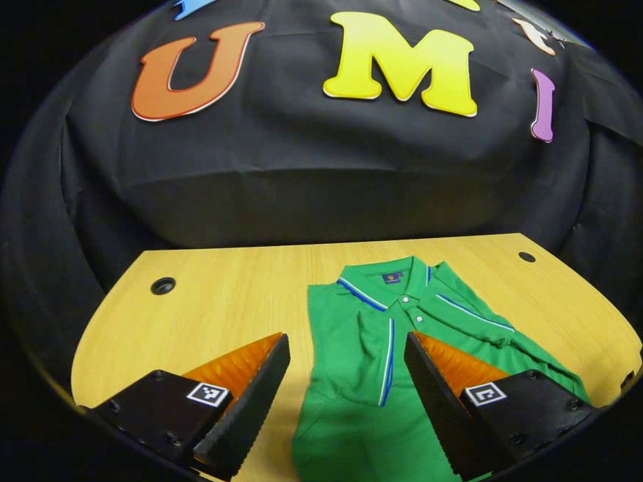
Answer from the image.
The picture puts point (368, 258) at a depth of 44.0 cm.
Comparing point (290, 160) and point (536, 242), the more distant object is point (536, 242).
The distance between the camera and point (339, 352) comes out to 23.1 cm.
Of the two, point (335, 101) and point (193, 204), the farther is point (193, 204).
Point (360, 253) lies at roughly 45.7 cm from the camera.
